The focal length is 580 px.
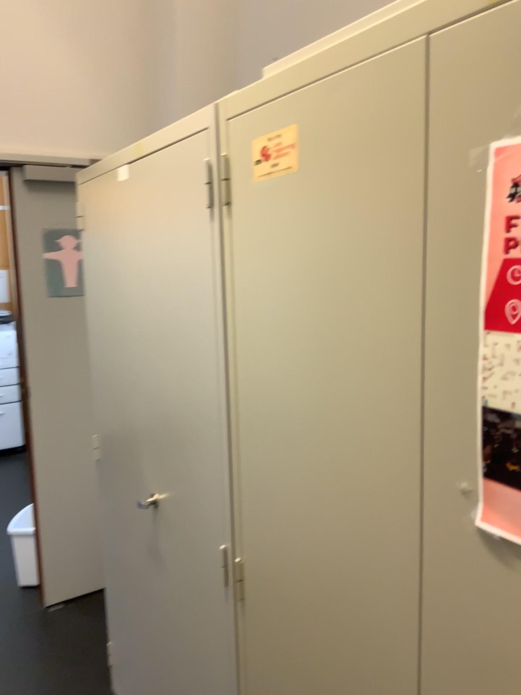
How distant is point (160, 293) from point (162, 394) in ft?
0.82

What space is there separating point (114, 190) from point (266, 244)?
81cm

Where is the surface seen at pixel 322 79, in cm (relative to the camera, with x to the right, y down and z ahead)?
(9, -37, 81)

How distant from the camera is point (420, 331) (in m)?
0.71

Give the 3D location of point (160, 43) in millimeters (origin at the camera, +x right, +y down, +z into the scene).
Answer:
(-441, -1316, 2564)

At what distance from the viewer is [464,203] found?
2.07 ft

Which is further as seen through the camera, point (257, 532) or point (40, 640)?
point (40, 640)

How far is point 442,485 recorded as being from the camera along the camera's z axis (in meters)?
0.70

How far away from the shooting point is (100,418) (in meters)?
2.03

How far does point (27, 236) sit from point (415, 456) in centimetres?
219

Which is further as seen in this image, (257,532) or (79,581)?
(79,581)

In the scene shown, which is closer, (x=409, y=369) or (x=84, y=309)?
(x=409, y=369)

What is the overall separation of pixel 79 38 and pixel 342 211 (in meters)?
2.24

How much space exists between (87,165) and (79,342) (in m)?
0.79

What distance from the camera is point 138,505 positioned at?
1.68 meters

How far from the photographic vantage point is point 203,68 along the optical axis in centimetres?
248

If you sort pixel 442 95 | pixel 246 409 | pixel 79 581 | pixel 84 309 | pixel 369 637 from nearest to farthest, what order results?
pixel 442 95
pixel 369 637
pixel 246 409
pixel 84 309
pixel 79 581

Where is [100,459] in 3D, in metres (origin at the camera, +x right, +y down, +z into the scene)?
(-0.57, 0.43, 2.07)

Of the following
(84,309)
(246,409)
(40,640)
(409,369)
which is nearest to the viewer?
(409,369)

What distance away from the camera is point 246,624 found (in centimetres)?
118

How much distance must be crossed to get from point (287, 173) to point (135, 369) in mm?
869

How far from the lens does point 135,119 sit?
270 cm

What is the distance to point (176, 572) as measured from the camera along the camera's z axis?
1479 mm
